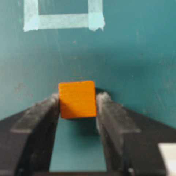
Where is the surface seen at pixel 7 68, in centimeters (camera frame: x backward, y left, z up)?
(-18.4, 6.3, 1.5)

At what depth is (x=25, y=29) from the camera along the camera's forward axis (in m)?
0.190

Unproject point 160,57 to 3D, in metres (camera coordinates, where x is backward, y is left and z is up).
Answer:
(-0.191, -0.057, 0.024)

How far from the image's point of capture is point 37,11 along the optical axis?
19.3 cm

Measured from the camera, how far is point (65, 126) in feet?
0.584

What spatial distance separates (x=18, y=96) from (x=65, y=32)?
0.063 metres

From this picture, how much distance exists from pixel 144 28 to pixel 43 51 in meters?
0.083

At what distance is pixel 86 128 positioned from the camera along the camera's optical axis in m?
0.178

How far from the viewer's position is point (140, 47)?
191mm

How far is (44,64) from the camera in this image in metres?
0.186

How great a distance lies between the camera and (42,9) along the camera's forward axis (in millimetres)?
193

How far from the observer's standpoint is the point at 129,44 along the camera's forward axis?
0.628 feet

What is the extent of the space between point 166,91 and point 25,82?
10.9 centimetres

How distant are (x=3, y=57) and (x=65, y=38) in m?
0.051
